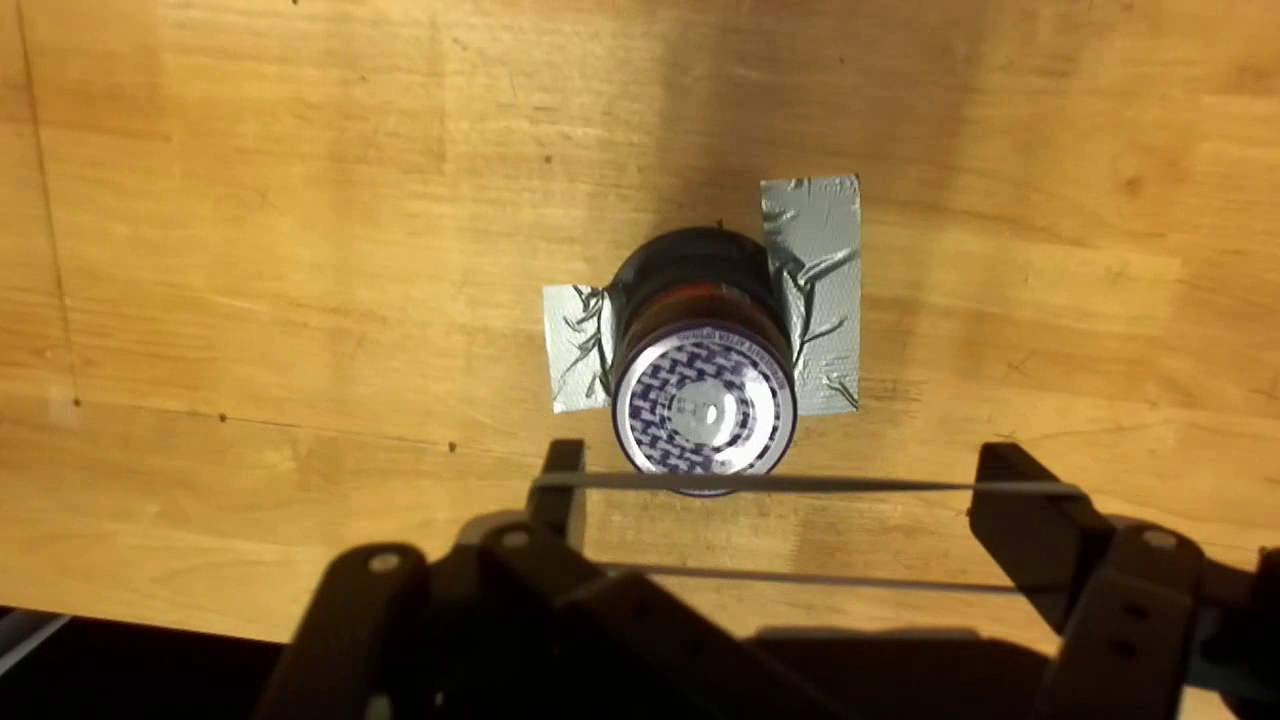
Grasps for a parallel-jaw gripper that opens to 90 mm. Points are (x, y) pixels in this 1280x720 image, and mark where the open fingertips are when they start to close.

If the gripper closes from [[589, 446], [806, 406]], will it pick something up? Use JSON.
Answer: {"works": true}

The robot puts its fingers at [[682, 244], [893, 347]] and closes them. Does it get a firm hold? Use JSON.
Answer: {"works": false, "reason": "slips"}

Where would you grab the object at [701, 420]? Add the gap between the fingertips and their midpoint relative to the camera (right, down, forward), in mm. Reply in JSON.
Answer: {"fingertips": [[601, 351], [807, 445]], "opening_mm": 89, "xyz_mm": [24, 13, 285]}

